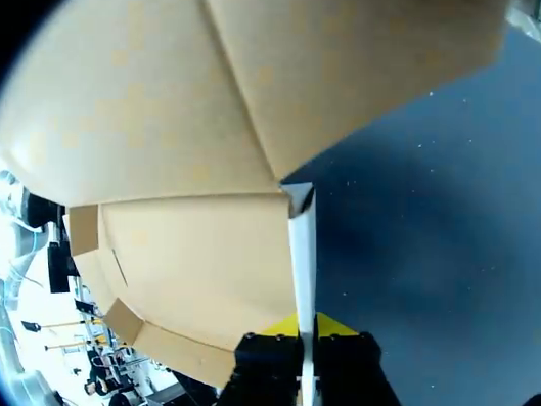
Question: What's the depth of the spot at pixel (236, 308) in this frame? Use a full sentence.
Answer: The spot at pixel (236, 308) appears at a camera distance of 12.8 centimeters.

Question: Of the two, the spot at pixel (351, 272) and the spot at pixel (275, 365), which is closest to the camera? Use a full sentence.
Answer: Of the spot at pixel (351, 272) and the spot at pixel (275, 365), the camera is closer to the spot at pixel (275, 365).

Question: Judge whether the spot at pixel (355, 323) lies more than 6.7 centimeters away from the camera. Yes or no?
Answer: Yes

Question: what is distance between the spot at pixel (355, 323) and the spot at pixel (236, 308)
Use a full sentence.
Answer: The distance of the spot at pixel (355, 323) from the spot at pixel (236, 308) is about 11.6 centimeters.

Question: i need the depth for the spot at pixel (381, 211)
Use a full sentence.
Answer: The camera sees the spot at pixel (381, 211) at a depth of 17.2 centimeters.

Question: Estimate depth: the spot at pixel (416, 390). Use a full sentence.
Answer: The camera sees the spot at pixel (416, 390) at a depth of 11.2 centimeters.

Question: If I drew a straight line from the spot at pixel (416, 390) to the spot at pixel (351, 272), how long would it be? Use a full sentence.
Answer: The distance of the spot at pixel (416, 390) from the spot at pixel (351, 272) is about 15.3 centimeters.

Question: Give me the direct distance from the spot at pixel (381, 211) to the spot at pixel (262, 268). Use a full sentence.
Answer: A straight line from the spot at pixel (381, 211) to the spot at pixel (262, 268) would be 12.4 centimeters long.

